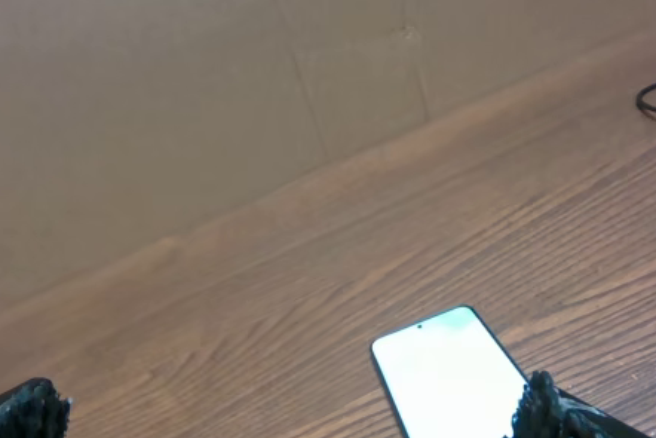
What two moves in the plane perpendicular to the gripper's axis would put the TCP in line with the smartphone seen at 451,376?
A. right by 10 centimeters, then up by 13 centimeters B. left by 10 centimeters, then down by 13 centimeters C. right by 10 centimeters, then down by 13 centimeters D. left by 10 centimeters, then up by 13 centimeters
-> C. right by 10 centimeters, then down by 13 centimeters
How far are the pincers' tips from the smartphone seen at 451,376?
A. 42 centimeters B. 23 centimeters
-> B. 23 centimeters
